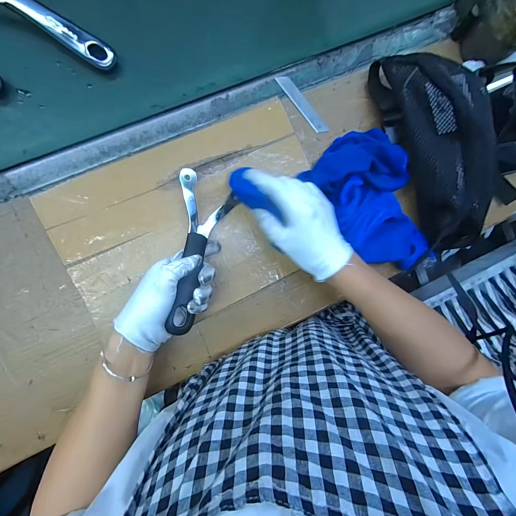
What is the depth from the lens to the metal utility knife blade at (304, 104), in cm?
38.3
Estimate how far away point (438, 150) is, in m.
0.333
